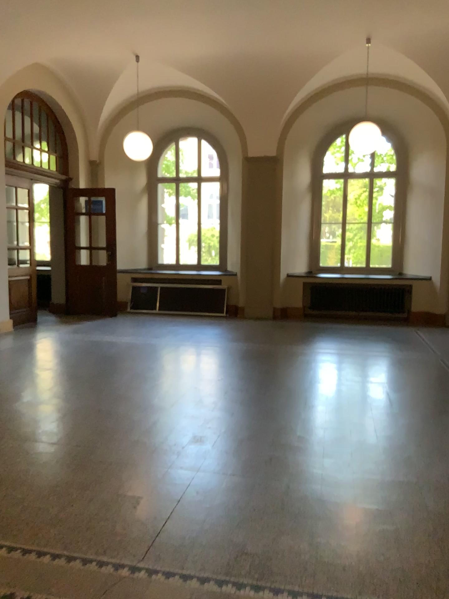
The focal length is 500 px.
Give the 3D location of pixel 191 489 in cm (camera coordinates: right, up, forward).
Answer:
(-19, -119, 306)

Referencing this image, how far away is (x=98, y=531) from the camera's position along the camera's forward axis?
2.60 m

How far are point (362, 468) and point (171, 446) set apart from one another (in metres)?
1.36

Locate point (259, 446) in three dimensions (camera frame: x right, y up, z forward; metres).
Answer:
(0.27, -1.14, 3.71)

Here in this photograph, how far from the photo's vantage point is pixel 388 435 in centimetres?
396

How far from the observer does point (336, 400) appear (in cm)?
485

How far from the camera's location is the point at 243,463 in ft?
11.3

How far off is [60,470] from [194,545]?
1234 millimetres

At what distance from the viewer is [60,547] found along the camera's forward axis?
8.07 ft

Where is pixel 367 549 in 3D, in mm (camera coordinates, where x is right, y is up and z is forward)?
(707, -1265, 2473)

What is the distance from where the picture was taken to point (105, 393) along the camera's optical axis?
16.4ft

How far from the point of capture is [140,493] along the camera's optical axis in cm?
299

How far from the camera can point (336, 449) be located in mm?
3688

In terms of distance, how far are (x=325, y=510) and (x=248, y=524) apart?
472 millimetres

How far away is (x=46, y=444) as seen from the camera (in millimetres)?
3697
